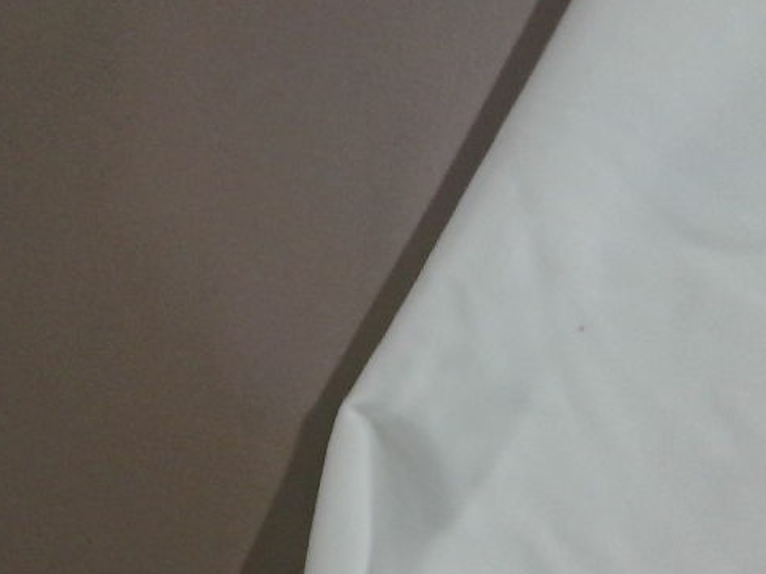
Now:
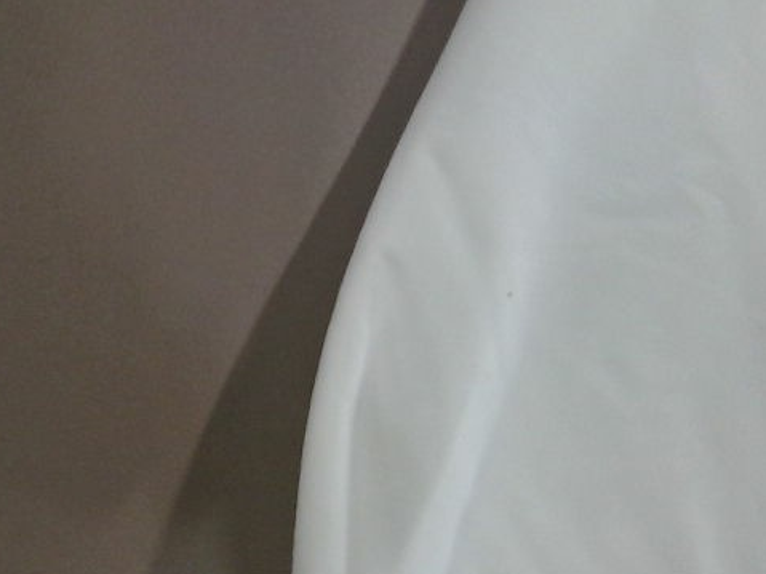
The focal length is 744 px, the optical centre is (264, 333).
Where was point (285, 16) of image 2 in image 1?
[365, 64]
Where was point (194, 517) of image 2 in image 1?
out of view
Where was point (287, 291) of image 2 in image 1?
[358, 366]
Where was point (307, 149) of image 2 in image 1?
[385, 209]
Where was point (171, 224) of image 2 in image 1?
[234, 288]
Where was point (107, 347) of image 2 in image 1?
[159, 423]
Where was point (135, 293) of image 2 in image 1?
[191, 364]
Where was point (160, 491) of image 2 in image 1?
out of view
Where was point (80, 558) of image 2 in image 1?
out of view
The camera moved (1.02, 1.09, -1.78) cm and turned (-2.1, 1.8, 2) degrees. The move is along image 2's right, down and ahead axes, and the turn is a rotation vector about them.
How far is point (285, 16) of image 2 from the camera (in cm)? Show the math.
Same point in image 1: (365, 64)
Lens distortion: small
Without the rotation = (365, 64) rotated by (2.1, -1.8, -2) degrees = (333, 31)
Disparity in x = 333 - 285 = 48 px
Pixels from centre = 333 - 264 = 69 px
Depth = (focal length * move right - pixels from centre * move ahead) / disparity = (744 * 1.02 - 69 * (-1.78)) / 48 = (758.88 - (-122.82)) / 48 = 881.7 / 48 = 18.4 cm
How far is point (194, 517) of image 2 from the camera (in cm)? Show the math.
Same point in image 1: out of view, so can't triangulate
Estimated depth ≈ 17.8 cm
